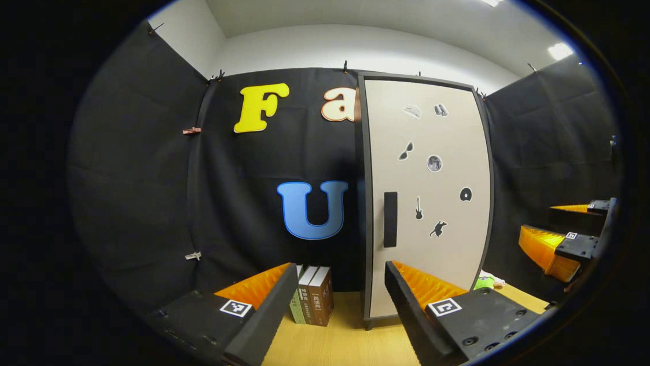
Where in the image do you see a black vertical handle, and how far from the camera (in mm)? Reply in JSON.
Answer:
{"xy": [389, 219], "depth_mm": 394}

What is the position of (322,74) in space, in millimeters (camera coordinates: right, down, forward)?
(-27, -701, 889)

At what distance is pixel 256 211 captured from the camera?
2.757 ft

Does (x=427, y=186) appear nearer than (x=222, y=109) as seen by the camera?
Yes

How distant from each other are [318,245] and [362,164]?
57.6 cm

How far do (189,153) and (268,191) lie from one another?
0.480 m

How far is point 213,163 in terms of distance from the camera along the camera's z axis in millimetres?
794

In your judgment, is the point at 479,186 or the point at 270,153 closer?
the point at 479,186

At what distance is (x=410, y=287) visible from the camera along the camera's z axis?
0.095 m

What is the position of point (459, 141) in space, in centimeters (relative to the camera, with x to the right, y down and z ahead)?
(36.5, -12.8, 39.4)

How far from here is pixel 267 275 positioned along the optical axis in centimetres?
12.6

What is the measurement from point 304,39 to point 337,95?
25.39 inches

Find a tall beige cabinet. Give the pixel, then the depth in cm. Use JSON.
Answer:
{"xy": [428, 197], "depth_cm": 40.0}

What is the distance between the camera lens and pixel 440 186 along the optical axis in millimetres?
398

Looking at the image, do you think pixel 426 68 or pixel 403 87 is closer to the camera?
pixel 403 87

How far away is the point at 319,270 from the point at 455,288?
24.10 inches

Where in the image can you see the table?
(341, 342)

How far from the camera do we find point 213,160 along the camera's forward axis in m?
0.794

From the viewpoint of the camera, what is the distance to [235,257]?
2.602 feet

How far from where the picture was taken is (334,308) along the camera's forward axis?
2.086ft
